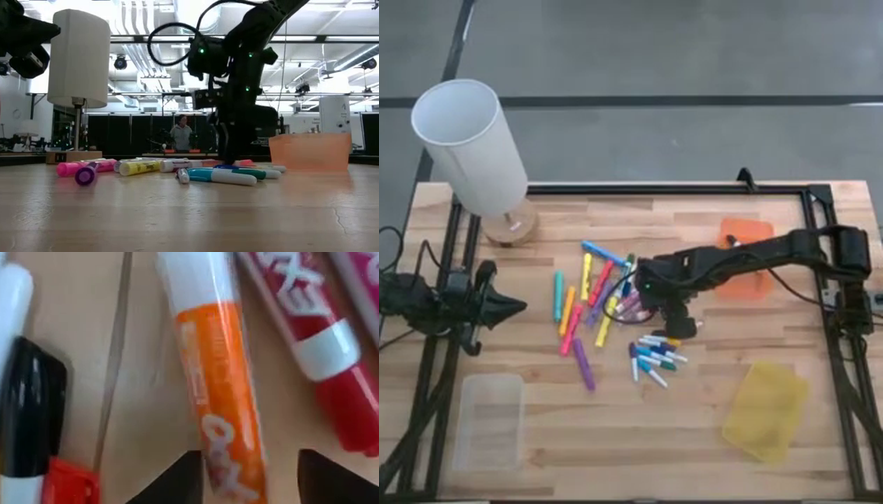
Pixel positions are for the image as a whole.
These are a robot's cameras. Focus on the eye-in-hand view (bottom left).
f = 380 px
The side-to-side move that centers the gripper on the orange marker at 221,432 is 1.1 centimetres left.
